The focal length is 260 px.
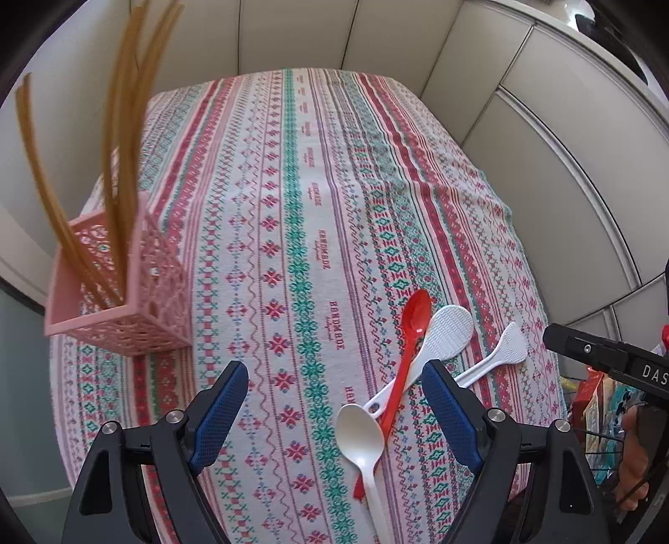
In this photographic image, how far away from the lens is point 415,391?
20.6 cm

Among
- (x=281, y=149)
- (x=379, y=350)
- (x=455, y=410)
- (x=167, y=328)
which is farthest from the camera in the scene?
(x=281, y=149)

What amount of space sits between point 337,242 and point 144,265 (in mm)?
173

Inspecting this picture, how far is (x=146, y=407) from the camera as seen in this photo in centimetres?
15.6

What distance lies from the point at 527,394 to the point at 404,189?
0.943ft

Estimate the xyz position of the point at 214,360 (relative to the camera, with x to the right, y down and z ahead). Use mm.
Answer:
(-97, 53, 185)

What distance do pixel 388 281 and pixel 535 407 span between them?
0.24 meters

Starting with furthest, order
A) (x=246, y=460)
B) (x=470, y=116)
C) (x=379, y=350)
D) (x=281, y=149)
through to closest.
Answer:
(x=470, y=116) → (x=281, y=149) → (x=379, y=350) → (x=246, y=460)

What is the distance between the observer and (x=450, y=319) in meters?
0.23

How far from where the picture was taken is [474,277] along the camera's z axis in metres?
0.26

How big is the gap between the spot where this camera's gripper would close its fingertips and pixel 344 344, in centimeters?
8.0

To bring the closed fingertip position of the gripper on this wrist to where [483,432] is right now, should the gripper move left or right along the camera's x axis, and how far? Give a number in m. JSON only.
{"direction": "right", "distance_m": 0.047}

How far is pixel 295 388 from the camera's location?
0.624 feet

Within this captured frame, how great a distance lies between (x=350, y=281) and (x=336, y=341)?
5.7cm

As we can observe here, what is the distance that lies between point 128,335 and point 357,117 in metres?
0.42

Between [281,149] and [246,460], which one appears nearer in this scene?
[246,460]

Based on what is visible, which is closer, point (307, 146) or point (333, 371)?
point (333, 371)

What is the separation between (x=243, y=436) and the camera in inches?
6.60

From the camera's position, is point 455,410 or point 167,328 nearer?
point 455,410

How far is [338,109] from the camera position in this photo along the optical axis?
353 millimetres

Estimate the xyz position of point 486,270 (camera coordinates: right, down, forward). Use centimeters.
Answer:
(18.0, -2.9, 27.0)

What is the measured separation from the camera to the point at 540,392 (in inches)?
8.88

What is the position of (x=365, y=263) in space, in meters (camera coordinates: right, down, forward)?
(0.028, -0.029, 0.242)

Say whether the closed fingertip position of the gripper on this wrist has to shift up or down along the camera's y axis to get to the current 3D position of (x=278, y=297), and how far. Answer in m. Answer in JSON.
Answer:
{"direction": "up", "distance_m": 0.032}

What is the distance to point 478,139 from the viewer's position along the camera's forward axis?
0.70 metres

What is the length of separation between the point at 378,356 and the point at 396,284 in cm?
7.1

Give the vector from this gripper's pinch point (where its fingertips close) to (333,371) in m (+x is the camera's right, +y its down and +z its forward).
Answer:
(-0.002, 0.027, 0.070)
